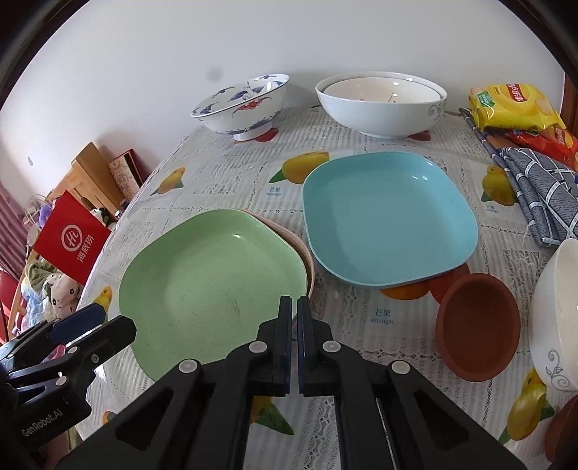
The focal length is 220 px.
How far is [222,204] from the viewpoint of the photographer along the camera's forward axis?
0.256m

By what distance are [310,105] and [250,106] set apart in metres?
0.175

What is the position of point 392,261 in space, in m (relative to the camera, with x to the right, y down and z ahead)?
(0.078, 0.011, 0.165)

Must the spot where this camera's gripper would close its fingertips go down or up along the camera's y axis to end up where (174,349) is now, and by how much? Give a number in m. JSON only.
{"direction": "down", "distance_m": 0.043}

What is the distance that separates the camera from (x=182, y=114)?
1.480 ft

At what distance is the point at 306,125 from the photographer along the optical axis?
33.3 cm

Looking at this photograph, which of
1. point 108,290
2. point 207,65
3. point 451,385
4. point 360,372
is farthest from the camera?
point 207,65

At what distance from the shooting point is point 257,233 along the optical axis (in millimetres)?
175

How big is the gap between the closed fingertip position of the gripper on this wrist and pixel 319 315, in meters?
0.037

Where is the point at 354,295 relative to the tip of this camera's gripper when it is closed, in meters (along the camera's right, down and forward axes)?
(0.044, 0.000, 0.031)

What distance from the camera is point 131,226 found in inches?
11.66

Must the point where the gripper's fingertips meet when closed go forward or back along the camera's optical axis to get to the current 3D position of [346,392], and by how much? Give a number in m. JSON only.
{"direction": "back", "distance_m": 0.075}

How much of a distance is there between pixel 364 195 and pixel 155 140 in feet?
2.128

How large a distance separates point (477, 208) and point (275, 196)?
224 mm

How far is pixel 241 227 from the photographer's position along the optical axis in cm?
18.3

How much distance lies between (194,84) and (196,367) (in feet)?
1.859

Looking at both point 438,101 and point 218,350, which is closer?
point 218,350

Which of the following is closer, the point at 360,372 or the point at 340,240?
the point at 360,372

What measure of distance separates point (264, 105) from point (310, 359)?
325mm

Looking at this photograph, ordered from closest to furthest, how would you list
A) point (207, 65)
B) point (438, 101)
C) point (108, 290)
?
1. point (438, 101)
2. point (108, 290)
3. point (207, 65)

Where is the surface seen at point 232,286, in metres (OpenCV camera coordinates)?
(-0.047, 0.030, 0.166)

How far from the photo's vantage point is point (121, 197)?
2.172ft

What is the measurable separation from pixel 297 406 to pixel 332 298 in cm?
8.5

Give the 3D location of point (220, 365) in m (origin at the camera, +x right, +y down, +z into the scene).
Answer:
(-0.027, 0.043, 0.070)

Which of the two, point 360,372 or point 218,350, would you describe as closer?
point 360,372

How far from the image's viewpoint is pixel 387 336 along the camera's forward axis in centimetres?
13.7

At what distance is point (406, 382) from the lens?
5.6 cm
